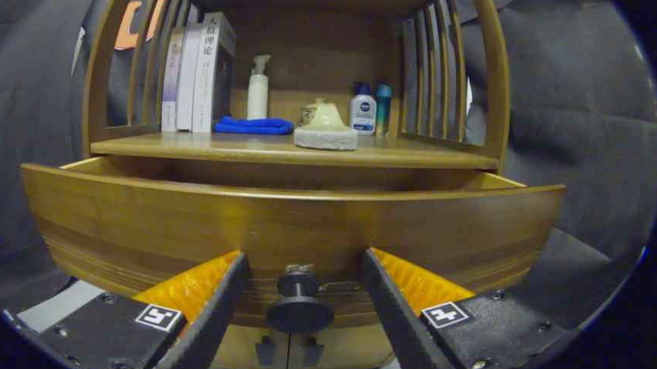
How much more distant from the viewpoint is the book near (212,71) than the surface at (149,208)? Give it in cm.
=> 22.2
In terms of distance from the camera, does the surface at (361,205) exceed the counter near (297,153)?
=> No
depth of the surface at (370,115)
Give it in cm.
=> 53.1
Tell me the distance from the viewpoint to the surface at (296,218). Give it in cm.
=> 14.2
